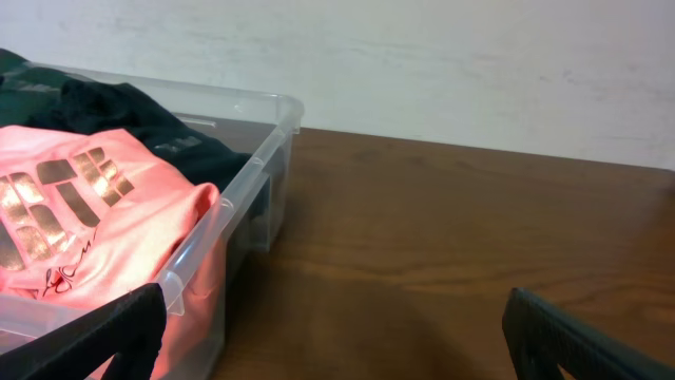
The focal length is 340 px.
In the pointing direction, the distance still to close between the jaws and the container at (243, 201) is 4.5 inches.
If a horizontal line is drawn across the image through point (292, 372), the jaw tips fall above it.
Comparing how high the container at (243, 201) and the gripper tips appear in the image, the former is higher.
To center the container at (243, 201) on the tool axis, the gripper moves 2.2 inches left and 0.9 inches down.
